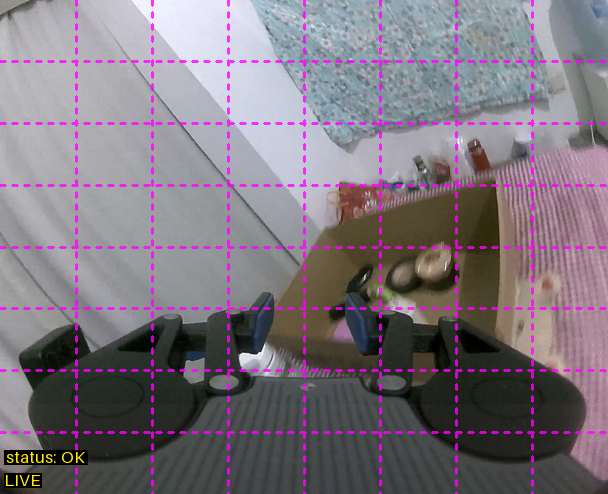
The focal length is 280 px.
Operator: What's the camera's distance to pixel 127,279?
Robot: Approx. 1.014m
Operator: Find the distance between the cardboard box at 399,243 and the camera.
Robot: Approx. 0.470m
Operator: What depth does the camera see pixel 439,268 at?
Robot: Approx. 0.375m
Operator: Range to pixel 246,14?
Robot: Approx. 1.247m
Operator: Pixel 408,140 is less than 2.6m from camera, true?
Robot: Yes
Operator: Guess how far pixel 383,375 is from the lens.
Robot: Approx. 0.060m
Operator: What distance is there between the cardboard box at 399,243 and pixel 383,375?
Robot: Approx. 0.434m
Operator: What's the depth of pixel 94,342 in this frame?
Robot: Approx. 0.868m
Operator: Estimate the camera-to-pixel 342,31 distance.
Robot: Approx. 1.153m
